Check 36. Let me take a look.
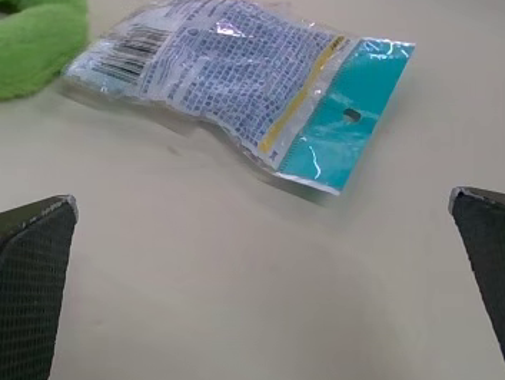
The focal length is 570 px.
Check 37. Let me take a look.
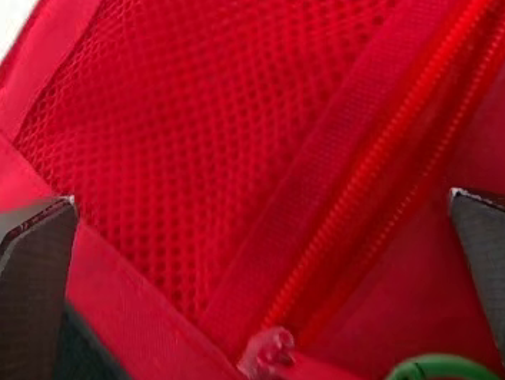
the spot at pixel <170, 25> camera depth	14.3 cm
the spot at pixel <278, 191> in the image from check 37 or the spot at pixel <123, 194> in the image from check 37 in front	The spot at pixel <278, 191> in the image from check 37
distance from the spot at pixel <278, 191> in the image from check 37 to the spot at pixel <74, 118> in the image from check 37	6.9 cm
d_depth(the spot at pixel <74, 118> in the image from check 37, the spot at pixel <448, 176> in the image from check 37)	4.9 cm
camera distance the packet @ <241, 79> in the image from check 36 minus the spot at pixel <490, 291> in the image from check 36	8.7 cm
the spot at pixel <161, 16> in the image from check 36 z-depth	19.1 cm
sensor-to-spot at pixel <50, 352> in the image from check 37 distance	8.7 cm
